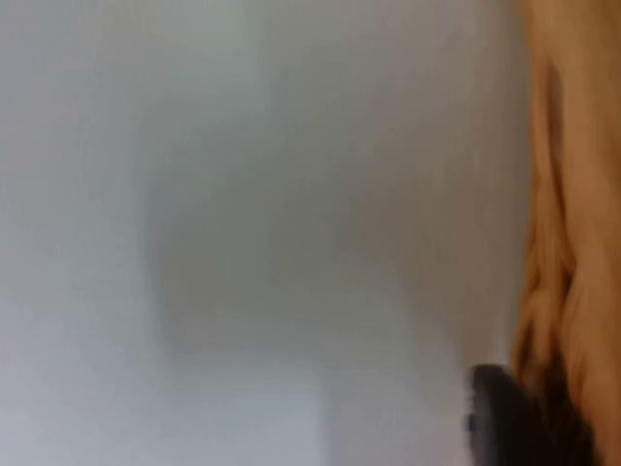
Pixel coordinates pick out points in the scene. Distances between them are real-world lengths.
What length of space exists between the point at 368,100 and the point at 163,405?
7.3 centimetres

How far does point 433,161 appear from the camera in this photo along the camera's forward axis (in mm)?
123

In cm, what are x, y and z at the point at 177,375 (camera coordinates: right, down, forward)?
(-2.8, 2.6, 12.0)

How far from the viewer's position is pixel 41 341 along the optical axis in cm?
11.1

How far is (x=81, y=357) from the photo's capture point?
0.374ft

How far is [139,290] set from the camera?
11.4cm

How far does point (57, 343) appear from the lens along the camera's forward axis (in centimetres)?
11.2

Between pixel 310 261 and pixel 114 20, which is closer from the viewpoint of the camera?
pixel 114 20

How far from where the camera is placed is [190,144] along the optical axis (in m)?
0.11

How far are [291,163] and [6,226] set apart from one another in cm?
5.2

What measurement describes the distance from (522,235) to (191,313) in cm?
7.4

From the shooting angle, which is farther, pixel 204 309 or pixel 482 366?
pixel 482 366

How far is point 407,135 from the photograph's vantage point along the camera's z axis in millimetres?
119

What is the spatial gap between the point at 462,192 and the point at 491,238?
0.52 inches

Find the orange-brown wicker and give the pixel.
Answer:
[572,244]

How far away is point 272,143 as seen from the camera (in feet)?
0.37

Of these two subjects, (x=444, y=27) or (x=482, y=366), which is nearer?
(x=444, y=27)

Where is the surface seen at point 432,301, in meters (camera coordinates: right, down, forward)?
(0.026, 0.013, 0.132)
